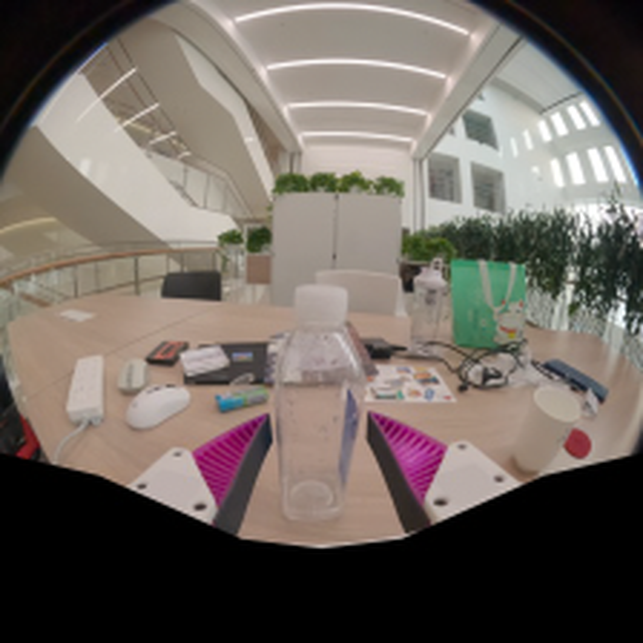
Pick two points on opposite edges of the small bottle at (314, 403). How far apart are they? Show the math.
Real size ≈ 4.9 cm
Edge pixels: (277, 403), (360, 403)
Apparent size = 360 - 277 = 83 px
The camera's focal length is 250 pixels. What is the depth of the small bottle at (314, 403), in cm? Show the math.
Distance from the camera = focal length * real size / apparent size = 250 * 4.9 / 83 = 14.8 cm
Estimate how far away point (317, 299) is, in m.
0.137
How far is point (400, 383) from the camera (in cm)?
45.9
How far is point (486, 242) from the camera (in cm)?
334.9
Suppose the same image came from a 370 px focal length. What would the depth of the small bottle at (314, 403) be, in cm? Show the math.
Distance from the camera = focal length * real size / apparent size = 370 * 4.9 / 83 = 21.8 cm
